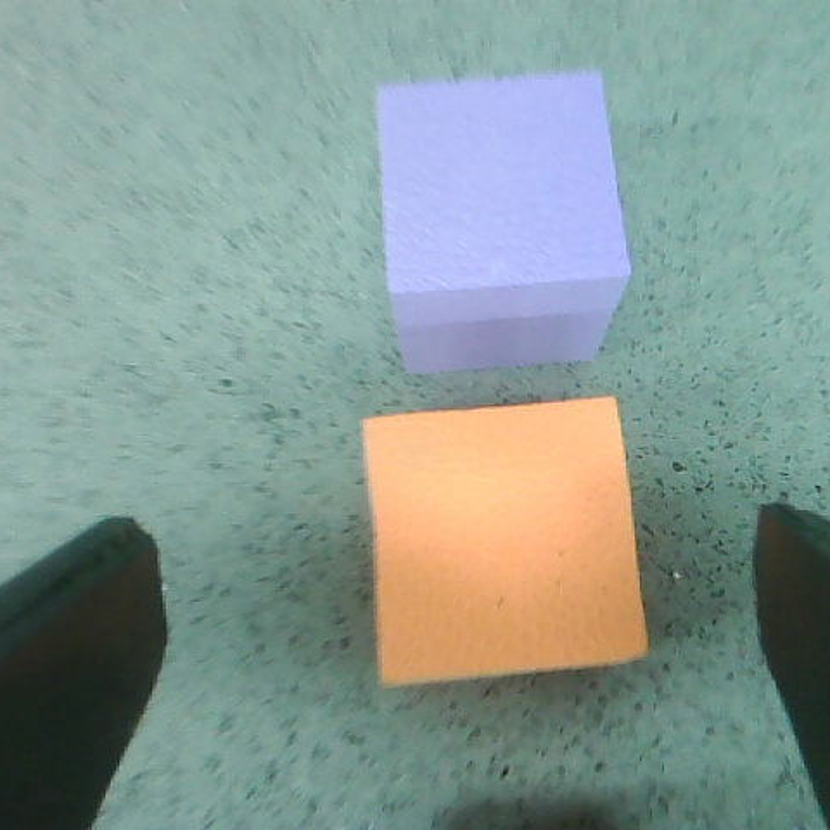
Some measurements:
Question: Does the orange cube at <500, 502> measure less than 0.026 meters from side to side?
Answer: no

